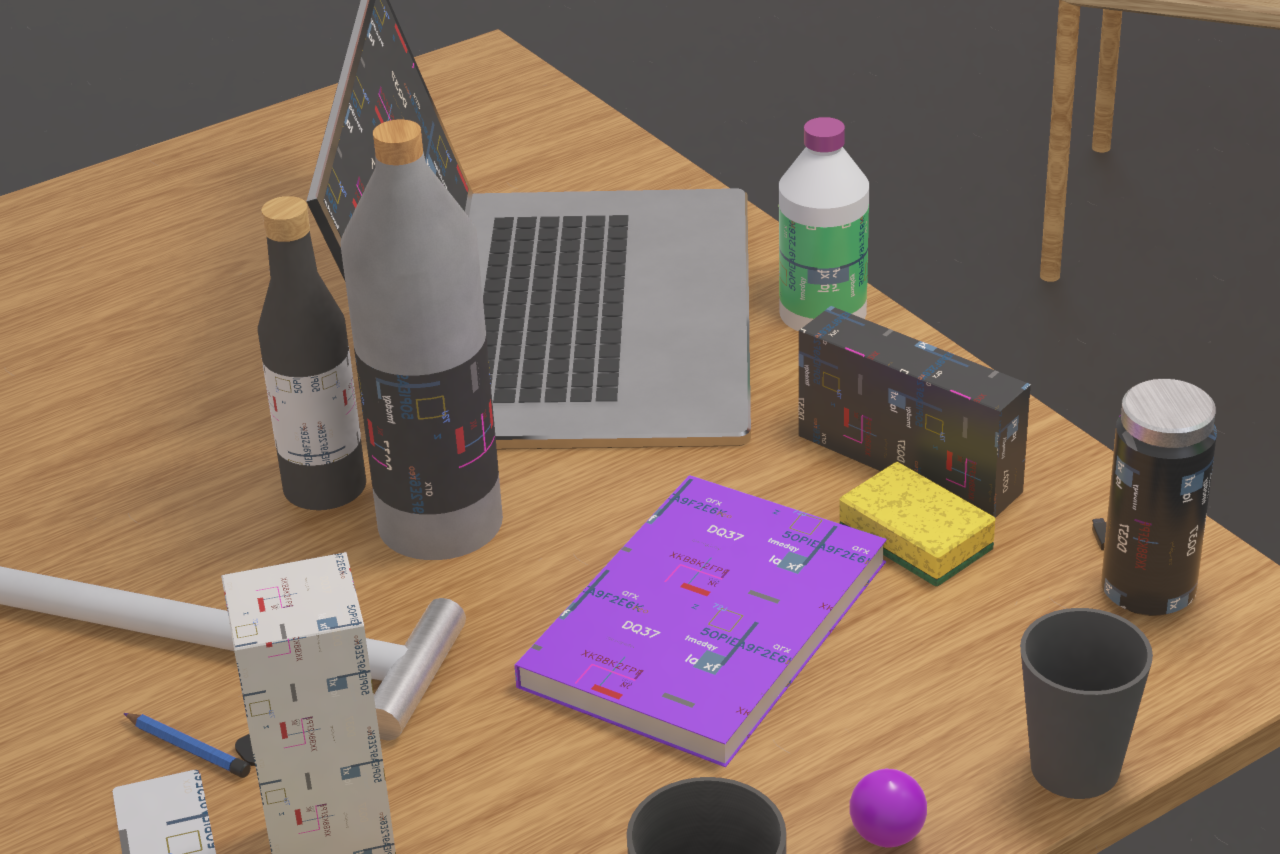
Q: If you measured from the camera, how much farther would the hammer located at (212, 630) be than the box located at (310, 707)?
A: 0.25 metres
Q: How far from the camera would you say the bottle located at (421, 356) is?
A: 1.56 metres
Q: How long would a straight line from the spot at (156, 241) to the hammer located at (212, 630) be?
A: 0.54 metres
Q: Distance of the spot at (693, 255) from the lens?
A: 1.94 metres
Q: Tell me the distance from the camera to the spot at (74, 204).
A: 2.07 metres
Q: Check whether the distance from the camera to the ball located at (888, 808) exceeds 2.7 metres. Yes or no?
A: no
Q: What distance separates the spot at (156, 241) from the camera?
A: 2.02 metres
